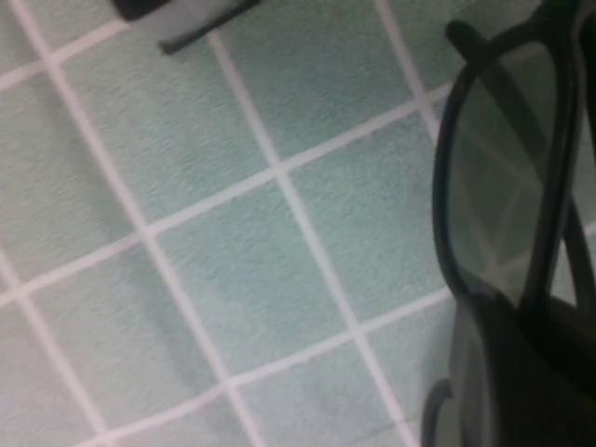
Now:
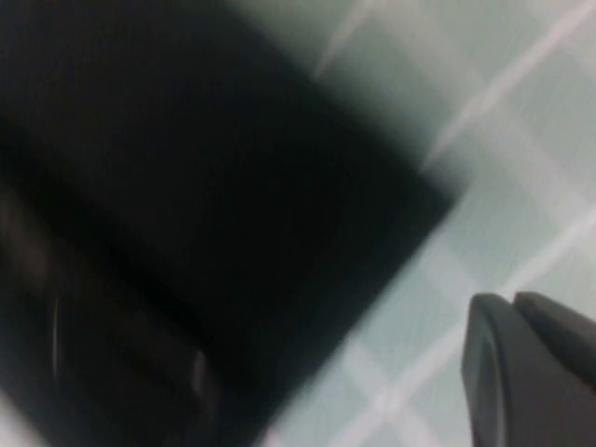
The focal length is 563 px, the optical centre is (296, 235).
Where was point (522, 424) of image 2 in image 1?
on the gripper
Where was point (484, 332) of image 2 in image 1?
on the gripper
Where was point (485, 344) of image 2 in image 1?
on the gripper
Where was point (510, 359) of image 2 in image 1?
on the gripper
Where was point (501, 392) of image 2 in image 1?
on the gripper
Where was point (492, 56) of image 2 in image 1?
out of view
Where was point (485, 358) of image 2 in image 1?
on the gripper
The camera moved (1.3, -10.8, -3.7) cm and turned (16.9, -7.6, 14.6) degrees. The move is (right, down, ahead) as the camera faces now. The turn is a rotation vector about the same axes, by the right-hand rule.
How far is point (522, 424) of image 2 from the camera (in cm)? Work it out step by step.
Match in image 1: it moves with the camera, so can't triangulate
Depth ~ 6.4 cm
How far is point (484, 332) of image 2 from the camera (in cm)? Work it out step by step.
Match in image 1: it moves with the camera, so can't triangulate
Depth ~ 9.9 cm
